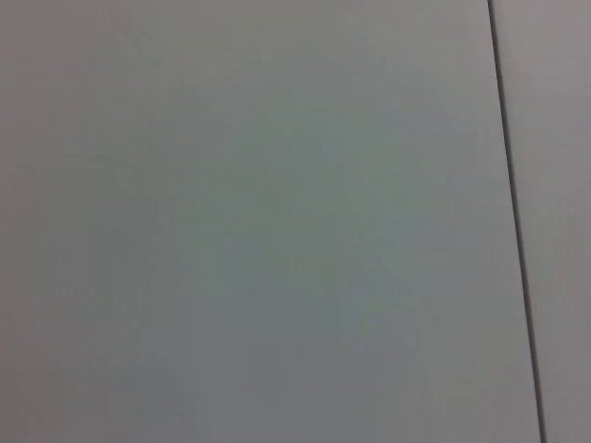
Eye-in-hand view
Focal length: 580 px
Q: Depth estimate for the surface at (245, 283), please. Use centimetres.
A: 35.1 centimetres
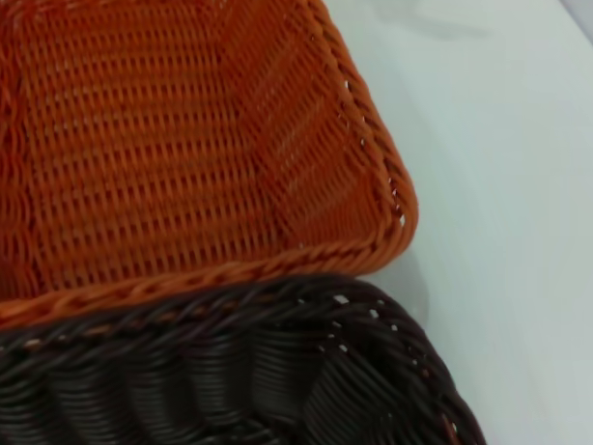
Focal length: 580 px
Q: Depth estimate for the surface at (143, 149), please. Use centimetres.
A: 32.2 centimetres
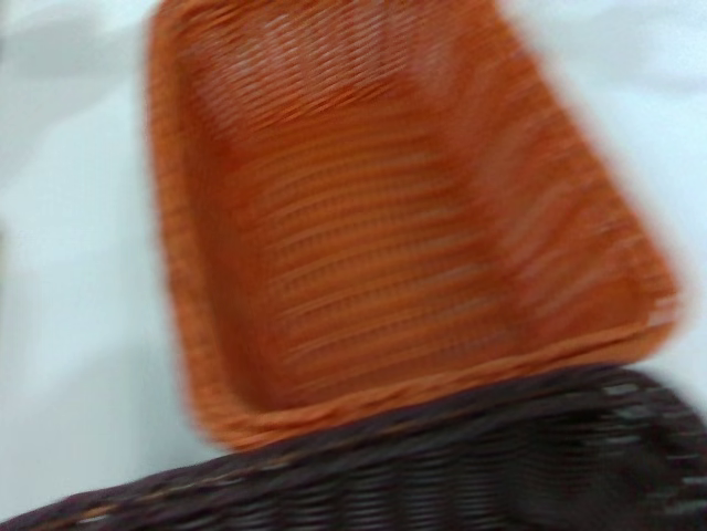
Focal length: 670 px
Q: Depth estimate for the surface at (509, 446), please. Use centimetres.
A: 23.4 centimetres
